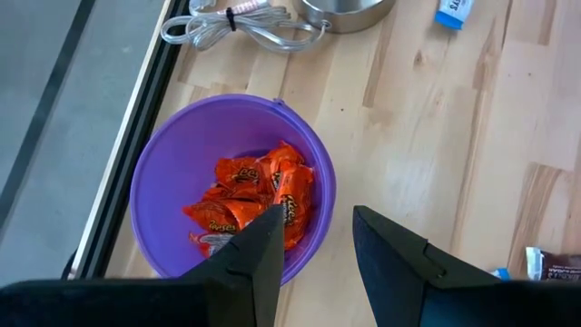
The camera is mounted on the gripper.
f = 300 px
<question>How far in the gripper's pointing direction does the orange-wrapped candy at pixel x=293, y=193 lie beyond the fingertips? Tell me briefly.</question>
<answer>Roughly 12.5 cm.</answer>
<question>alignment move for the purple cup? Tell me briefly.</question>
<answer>Roughly 6.4 cm left and 0.1 cm up.</answer>
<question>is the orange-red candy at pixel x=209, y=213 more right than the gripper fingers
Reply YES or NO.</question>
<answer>NO</answer>
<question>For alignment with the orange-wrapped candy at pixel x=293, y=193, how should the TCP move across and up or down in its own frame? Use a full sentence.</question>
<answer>It's 1.0 cm left and 4.9 cm down in the gripper's frame.</answer>
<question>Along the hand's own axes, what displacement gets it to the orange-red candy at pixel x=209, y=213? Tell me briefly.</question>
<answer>You'd move 8.7 cm left, 7.6 cm down and 14.1 cm forward.</answer>
